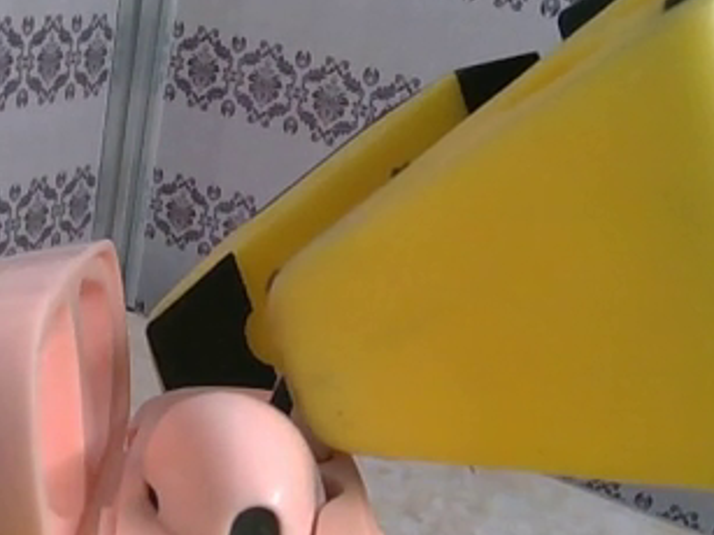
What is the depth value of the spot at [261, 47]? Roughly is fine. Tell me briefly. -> Depth: 77 cm.
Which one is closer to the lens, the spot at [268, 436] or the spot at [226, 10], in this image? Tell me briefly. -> The spot at [268, 436] is the nearer one.
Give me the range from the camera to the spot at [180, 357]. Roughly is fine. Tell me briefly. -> That's 12 cm.
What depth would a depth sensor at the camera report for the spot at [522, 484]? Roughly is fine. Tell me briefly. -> 67 cm.
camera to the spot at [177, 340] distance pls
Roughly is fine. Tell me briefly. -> 12 cm.
